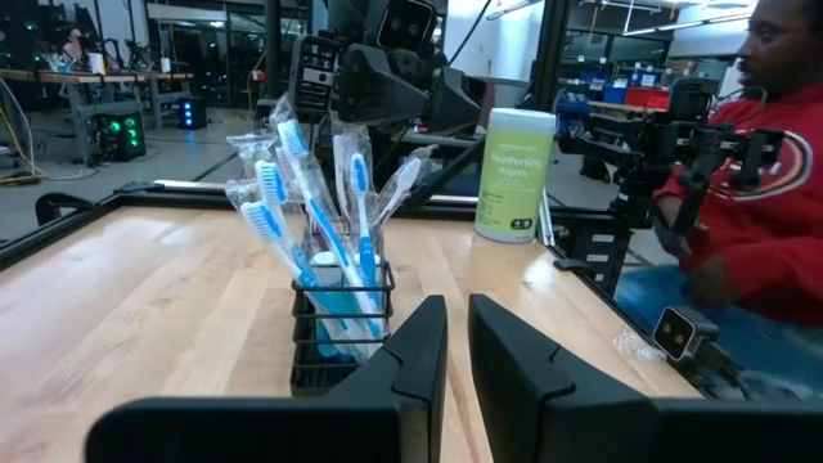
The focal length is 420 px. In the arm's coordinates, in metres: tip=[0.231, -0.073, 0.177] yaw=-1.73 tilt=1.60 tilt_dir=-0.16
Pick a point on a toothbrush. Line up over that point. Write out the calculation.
Toothbrush: pixel (324, 225)
Going straight down, the gripper lands: below the image
Error right in the image: about -0.075 m
Error up in the image: about 0.200 m
Image right, in the arm's axes = (cos(yaw), sin(yaw)) = (cos(-1.73), sin(-1.73)) = (-0.159, -0.987)
Image up, in the arm's axes = (-sin(yaw), cos(yaw)) = (0.987, -0.159)
Move = error right * image right + error up * image up = -0.075 * (-0.159, -0.987) + 0.200 * (0.987, -0.159) = (0.209, 0.042) m
Goal = tip + move = (0.231, -0.073) + (0.209, 0.042) = (0.440, -0.031) m
Length of the move = sqrt(0.209^2 + 0.042^2) = 0.213 m
Lined up before the move (within 0.02 m)? 0.213 >= 0.02, so no
